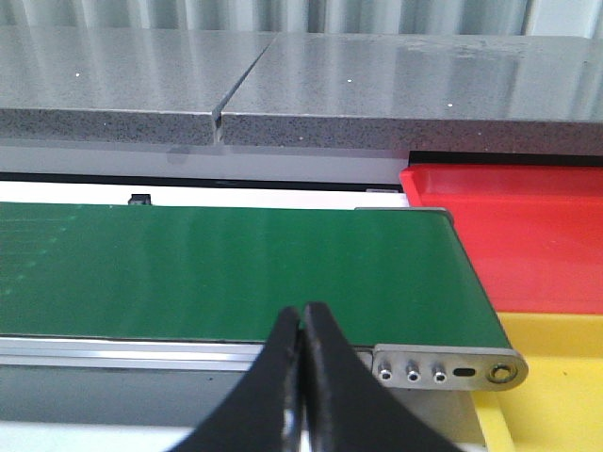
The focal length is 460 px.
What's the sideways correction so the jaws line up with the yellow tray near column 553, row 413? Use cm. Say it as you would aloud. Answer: right fifteen centimetres
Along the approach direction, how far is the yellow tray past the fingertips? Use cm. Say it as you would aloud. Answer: thirteen centimetres
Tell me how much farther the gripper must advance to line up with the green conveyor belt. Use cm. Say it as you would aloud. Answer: seventeen centimetres
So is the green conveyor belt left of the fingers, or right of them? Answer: left
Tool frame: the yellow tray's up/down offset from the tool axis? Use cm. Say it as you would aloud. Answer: down fifteen centimetres
